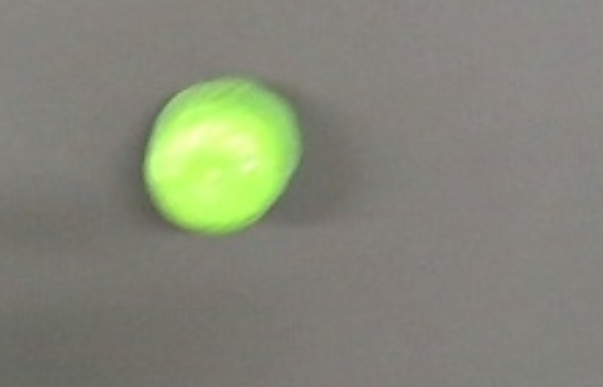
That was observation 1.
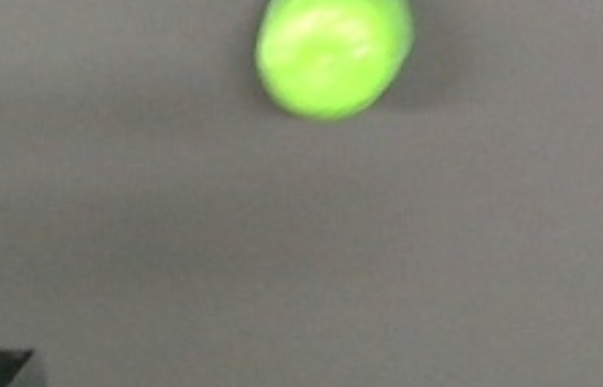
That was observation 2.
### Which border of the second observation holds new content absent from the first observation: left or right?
left

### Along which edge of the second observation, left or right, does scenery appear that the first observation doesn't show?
left

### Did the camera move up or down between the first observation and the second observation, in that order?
down

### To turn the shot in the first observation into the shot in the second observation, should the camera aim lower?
yes

